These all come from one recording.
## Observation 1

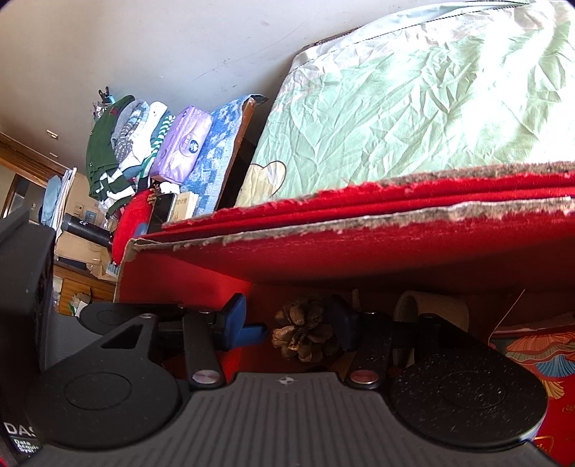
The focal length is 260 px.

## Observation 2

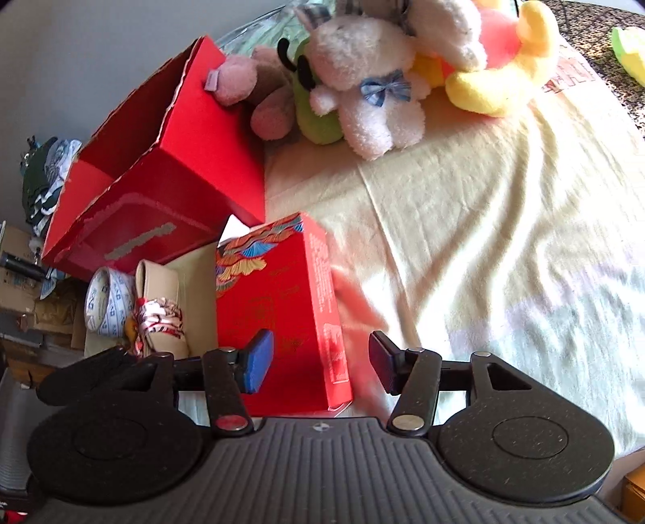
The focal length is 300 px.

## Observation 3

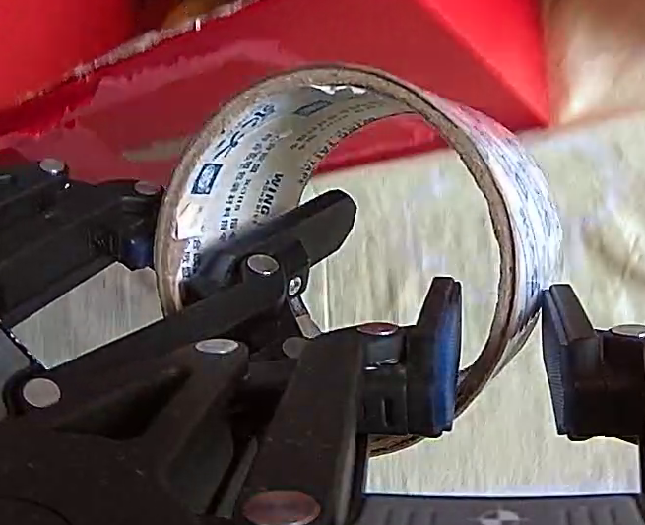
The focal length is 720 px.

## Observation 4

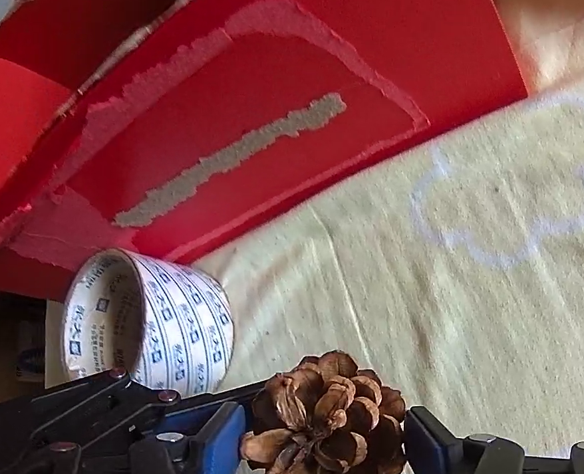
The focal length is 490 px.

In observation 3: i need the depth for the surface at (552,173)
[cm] 27.6
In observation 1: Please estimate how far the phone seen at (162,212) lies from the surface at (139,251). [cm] 30.3
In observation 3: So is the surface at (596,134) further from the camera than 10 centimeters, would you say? yep
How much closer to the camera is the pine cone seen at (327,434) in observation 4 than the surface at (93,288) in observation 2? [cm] 17.5
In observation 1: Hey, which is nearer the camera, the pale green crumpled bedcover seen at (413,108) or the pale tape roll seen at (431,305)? pale tape roll
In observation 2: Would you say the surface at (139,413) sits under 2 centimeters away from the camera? nope
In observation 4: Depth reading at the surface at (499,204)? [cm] 19.2
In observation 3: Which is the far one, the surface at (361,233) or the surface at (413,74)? surface at (361,233)
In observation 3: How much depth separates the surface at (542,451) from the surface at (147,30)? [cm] 21.0
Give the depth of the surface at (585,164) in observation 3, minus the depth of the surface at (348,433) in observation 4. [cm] 14.6
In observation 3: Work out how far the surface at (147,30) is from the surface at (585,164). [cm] 32.0
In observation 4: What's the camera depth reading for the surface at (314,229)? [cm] 23.9
